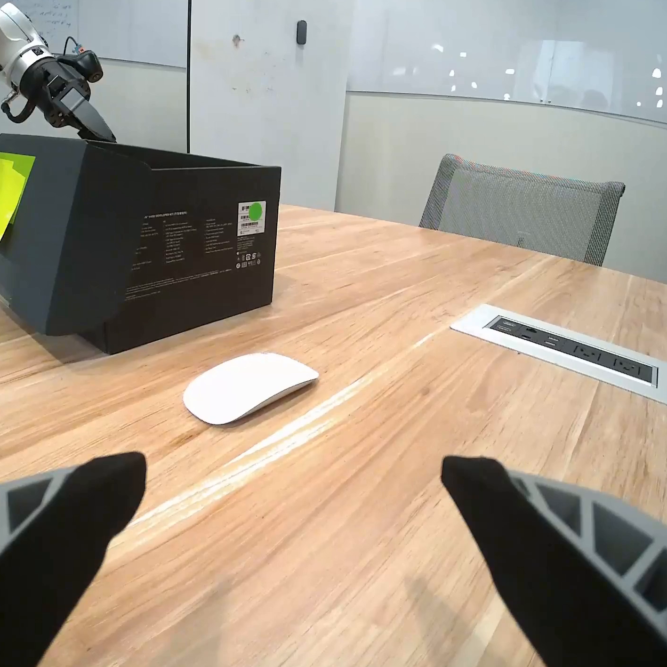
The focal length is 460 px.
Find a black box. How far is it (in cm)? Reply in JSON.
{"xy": [129, 246], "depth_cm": 37.6}
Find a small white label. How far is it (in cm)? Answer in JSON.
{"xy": [250, 220], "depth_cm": 47.1}
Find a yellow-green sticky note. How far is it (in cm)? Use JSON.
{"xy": [3, 184], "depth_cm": 41.7}
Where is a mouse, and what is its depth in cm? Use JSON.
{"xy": [229, 392], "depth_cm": 33.0}
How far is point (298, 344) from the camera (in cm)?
44.4
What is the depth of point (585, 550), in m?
0.063
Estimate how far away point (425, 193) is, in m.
2.747
